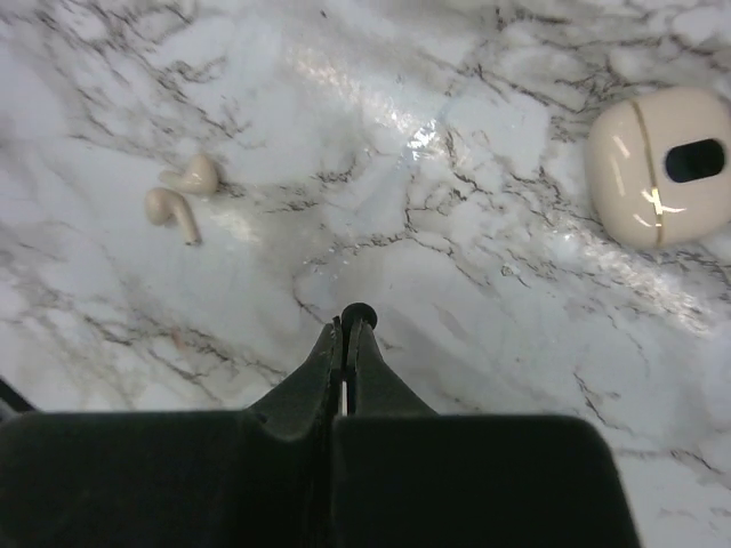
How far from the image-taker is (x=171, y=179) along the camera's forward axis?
20.6 cm

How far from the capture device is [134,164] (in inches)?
8.63

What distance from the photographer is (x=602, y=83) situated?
0.171m

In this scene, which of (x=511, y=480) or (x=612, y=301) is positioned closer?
(x=511, y=480)

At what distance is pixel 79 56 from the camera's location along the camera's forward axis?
0.219 m

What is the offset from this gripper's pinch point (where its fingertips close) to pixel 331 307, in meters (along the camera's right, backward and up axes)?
(-0.011, -0.056, 0.005)

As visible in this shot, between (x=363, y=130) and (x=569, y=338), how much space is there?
0.403ft

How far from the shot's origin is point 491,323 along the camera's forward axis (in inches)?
7.49

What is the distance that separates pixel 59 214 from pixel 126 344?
0.251 ft

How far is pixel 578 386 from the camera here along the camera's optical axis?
18.5 cm

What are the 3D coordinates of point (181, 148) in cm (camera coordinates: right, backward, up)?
(-9.0, -21.3, 6.1)

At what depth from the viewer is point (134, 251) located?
0.225 meters

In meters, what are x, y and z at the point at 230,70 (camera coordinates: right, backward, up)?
(-0.063, -0.203, 0.094)

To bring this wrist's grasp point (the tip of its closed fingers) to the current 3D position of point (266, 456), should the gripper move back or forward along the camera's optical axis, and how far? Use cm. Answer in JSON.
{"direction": "back", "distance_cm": 10.5}

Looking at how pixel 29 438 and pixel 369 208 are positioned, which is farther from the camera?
pixel 369 208

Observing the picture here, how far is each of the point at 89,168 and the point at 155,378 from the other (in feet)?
0.368

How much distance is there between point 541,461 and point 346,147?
17.9cm

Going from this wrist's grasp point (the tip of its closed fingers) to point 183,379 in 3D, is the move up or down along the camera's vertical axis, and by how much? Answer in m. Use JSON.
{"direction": "down", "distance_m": 0.033}

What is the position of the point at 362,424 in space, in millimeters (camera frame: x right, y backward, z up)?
(0, -34, -11)

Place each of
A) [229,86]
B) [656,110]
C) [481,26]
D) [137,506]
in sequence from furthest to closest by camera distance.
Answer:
1. [229,86]
2. [481,26]
3. [656,110]
4. [137,506]

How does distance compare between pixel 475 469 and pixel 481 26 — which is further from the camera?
pixel 481 26

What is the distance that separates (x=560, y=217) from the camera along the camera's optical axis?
0.590ft

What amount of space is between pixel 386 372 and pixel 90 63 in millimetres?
223

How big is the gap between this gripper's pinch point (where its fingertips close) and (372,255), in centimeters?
5.8

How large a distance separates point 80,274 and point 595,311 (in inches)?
9.83

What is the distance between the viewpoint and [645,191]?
15.1 centimetres

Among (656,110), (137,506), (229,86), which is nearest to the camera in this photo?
(137,506)
